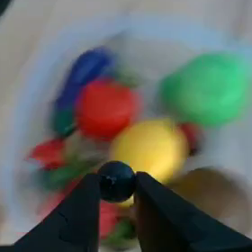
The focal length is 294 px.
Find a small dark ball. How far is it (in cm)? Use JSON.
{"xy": [115, 182], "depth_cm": 10.4}
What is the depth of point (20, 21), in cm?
27.3
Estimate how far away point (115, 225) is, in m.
0.164
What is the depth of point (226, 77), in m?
0.181
